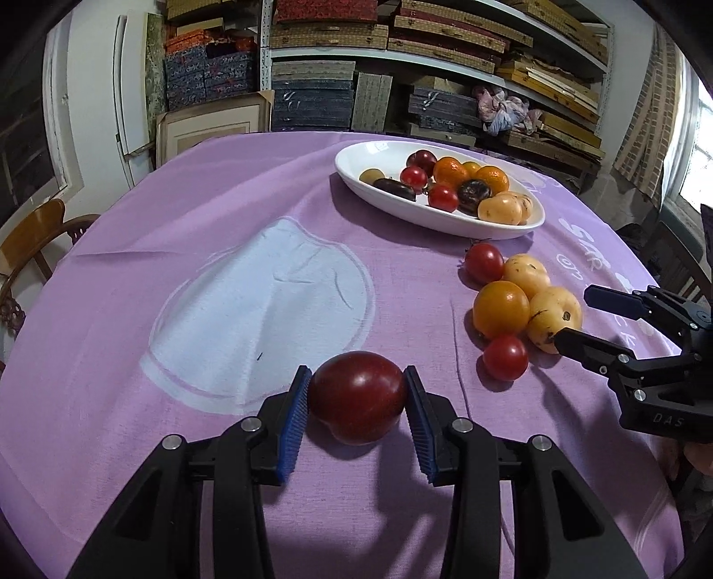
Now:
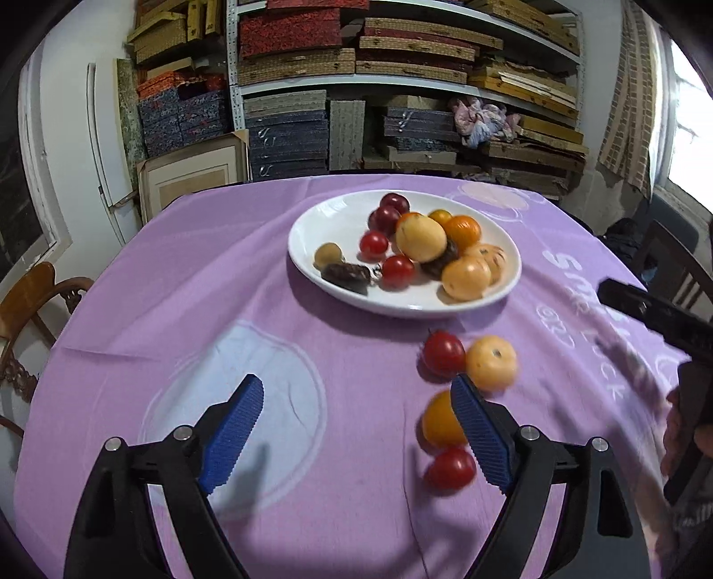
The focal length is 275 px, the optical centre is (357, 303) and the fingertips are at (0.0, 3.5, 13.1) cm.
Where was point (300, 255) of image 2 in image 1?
[348, 172]
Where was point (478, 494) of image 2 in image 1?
[532, 385]
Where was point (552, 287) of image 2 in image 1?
[569, 243]
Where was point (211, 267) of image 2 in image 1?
[250, 182]
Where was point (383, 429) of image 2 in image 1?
[432, 318]
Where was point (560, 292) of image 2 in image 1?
[577, 248]
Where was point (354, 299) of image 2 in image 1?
[403, 207]
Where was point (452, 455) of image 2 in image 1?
[506, 342]
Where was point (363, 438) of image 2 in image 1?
[412, 325]
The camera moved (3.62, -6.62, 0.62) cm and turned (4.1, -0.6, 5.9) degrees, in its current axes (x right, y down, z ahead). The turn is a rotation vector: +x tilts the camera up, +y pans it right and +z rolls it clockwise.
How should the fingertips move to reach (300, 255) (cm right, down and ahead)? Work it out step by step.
Match in image 1: (348, 172)
Lens distortion: too large to triangulate
Depth ≈ 26.8 cm
Right of the camera ≈ -5.7 cm
Down from the camera ≈ -4.8 cm
Offset = (right, down, depth) - fingertips = (-5.7, -4.8, 26.8) - (0.0, 3.5, 13.1) = (-5.7, -8.3, 13.7) cm
Would closing now pinch that exact spot? no
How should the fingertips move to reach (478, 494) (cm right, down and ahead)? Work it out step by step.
Match in image 1: (532, 385)
Lens distortion: too large to triangulate
Depth ≈ 12.9 cm
Right of the camera ≈ 7.6 cm
Down from the camera ≈ 12.0 cm
Offset = (right, down, depth) - fingertips = (7.6, 12.0, 12.9) - (0.0, 3.5, 13.1) = (7.6, 8.5, -0.2) cm
Would closing now pinch that exact spot? no
